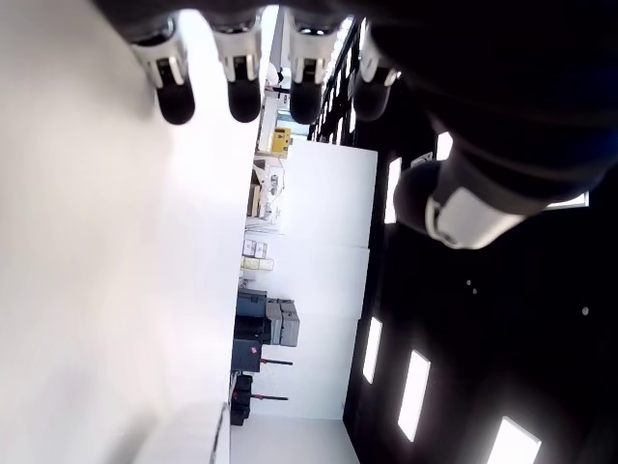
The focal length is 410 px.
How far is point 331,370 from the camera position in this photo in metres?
3.57

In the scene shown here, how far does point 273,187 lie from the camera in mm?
3441

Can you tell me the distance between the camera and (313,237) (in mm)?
3498

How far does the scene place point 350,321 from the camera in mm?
3540

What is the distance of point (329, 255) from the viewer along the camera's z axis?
3510mm

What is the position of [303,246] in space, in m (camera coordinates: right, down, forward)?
(-0.029, 0.112, 3.498)

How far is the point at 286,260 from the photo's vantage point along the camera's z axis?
3501 millimetres

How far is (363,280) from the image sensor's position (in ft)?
11.63

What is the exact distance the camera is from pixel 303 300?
3.53m

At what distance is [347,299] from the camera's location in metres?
3.54
